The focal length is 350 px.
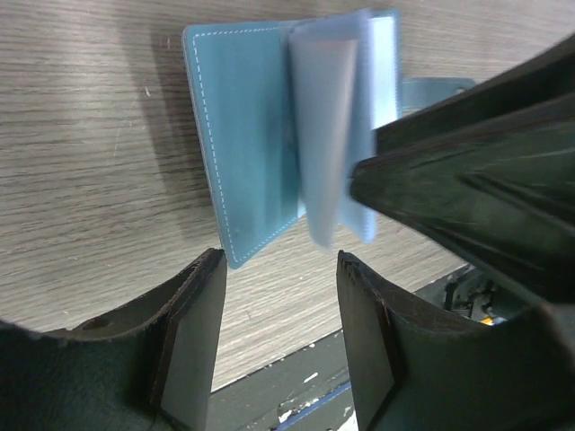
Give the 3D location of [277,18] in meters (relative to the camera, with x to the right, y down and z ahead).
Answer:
(-0.006, -0.099, 0.175)

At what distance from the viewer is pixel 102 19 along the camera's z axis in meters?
0.13

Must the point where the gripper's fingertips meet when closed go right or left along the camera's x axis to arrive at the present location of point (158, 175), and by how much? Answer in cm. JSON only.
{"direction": "left", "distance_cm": 5.6}

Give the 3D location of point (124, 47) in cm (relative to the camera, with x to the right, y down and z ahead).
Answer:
(-6.5, -6.8, 13.9)

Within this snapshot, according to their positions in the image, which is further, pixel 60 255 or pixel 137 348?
pixel 60 255

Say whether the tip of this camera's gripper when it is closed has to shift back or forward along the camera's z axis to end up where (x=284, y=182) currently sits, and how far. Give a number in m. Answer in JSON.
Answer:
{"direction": "forward", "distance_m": 0.032}

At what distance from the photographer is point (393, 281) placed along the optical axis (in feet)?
0.99

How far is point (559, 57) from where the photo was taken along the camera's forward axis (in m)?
0.12

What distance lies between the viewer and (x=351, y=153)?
14.6 centimetres

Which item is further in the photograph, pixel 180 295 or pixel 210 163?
pixel 210 163

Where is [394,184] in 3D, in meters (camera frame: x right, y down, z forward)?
(0.034, -0.011, 0.113)

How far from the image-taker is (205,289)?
0.11 metres

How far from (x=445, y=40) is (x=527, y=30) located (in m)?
0.13

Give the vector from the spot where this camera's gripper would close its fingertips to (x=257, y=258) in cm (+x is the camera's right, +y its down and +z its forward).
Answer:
(-1.5, 0.6, 5.9)

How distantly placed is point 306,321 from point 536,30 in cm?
34.5

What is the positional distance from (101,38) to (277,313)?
17.6 cm

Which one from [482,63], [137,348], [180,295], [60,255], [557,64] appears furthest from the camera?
[482,63]

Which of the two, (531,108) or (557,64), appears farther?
(557,64)

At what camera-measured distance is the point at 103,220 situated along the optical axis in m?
0.15

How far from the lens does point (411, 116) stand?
0.14 m

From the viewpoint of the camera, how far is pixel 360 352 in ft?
0.34

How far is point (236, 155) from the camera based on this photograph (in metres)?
0.15

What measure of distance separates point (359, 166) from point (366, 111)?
0.03 metres

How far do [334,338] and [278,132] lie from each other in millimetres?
176

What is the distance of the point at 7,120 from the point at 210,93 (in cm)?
7.2

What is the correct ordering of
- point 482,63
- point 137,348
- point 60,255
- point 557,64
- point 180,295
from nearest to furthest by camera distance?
point 137,348
point 180,295
point 557,64
point 60,255
point 482,63

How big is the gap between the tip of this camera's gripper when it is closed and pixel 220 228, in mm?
30
